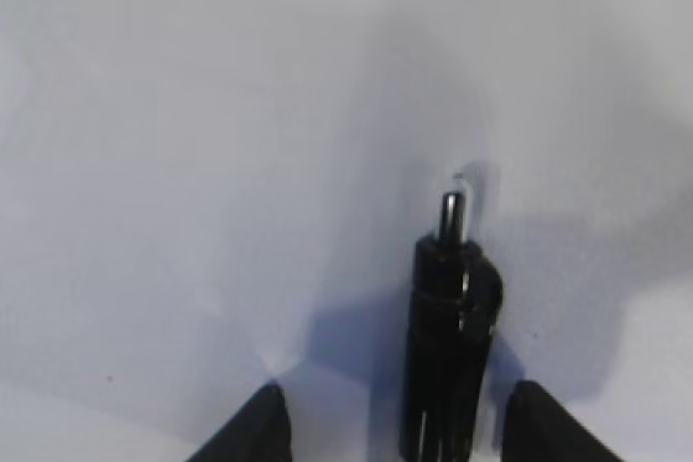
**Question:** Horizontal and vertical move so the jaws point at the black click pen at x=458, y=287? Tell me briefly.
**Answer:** Roughly 1.1 centimeters to the right and 3.0 centimeters up.

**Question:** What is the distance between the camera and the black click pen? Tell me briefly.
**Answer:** Roughly 10.0 centimeters.

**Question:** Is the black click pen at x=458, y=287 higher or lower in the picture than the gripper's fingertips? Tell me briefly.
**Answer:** The black click pen at x=458, y=287 is higher in the picture.

